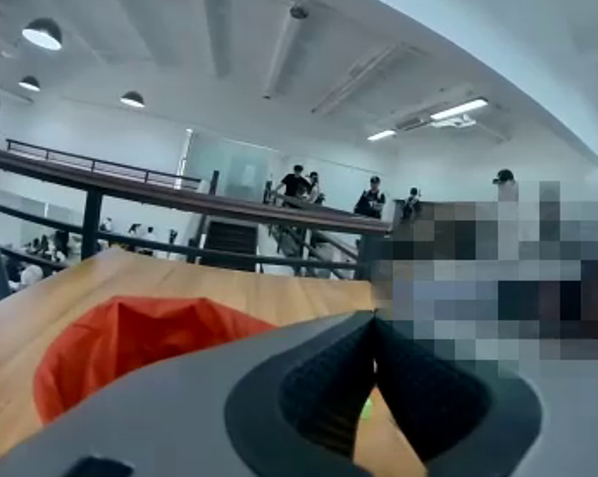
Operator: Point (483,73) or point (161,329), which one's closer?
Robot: point (161,329)
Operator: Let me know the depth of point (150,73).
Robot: 4.8 m
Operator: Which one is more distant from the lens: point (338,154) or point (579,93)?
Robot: point (338,154)
